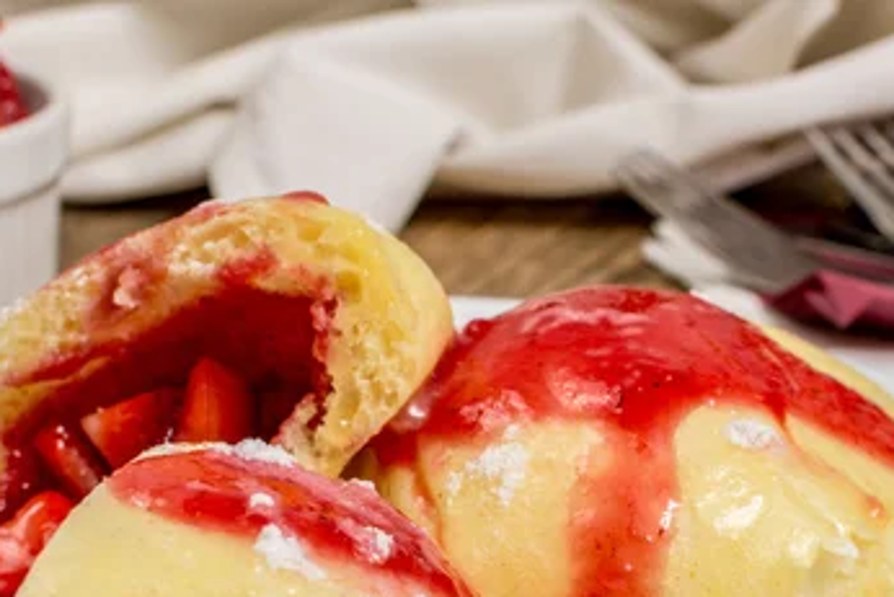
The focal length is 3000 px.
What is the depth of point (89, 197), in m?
0.732
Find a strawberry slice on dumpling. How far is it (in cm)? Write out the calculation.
Position in the image: (133, 425)
Edge pixels: (94, 443), (179, 401)
Apparent size = √((179 − 94)² + (443 − 401)²) = 95 px
Actual size ≈ 1.5 cm
Distance = focal length × actual size / apparent size = 3000 × 1.5 / 95 = 47.4 cm
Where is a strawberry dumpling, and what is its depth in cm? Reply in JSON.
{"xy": [673, 494], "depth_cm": 47.2}
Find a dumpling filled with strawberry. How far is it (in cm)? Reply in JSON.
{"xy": [138, 388], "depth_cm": 48.9}
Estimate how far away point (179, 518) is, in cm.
41.6
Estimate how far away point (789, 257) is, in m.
0.670
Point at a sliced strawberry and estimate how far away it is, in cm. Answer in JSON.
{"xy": [3, 551], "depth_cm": 47.7}
